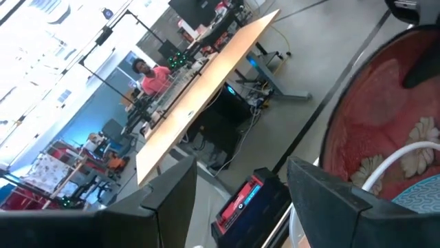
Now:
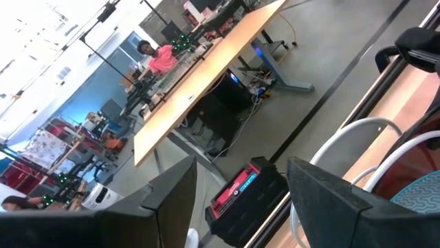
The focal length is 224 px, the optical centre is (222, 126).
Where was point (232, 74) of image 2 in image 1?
[229, 87]
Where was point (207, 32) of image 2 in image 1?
[203, 48]
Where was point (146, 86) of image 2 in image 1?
[145, 104]
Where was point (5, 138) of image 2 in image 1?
[7, 164]
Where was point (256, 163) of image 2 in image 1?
[259, 175]
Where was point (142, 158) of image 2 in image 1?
[145, 175]
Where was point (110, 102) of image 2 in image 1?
[111, 121]
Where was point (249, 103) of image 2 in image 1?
[249, 115]
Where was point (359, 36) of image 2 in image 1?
[351, 42]
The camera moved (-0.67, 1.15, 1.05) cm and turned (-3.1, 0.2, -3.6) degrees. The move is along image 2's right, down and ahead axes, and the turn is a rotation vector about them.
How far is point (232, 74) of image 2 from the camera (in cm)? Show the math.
Match in image 1: (229, 87)
Lens distortion: small
With the camera's turn undone = (229, 87) rotated by (3.1, -0.2, 3.6) degrees = (231, 75)
Disparity in x = 231 − 232 = -1 px, too small to triangulate
Depth ≈ 264.3 cm
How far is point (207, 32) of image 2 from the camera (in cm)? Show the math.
Match in image 1: (203, 48)
Lens distortion: small
With the camera's turn undone = (203, 48) rotated by (3.1, -0.2, 3.6) degrees = (207, 33)
Disparity in y = 33 − 32 = 1 px, too small to triangulate
Depth ≈ 276.4 cm
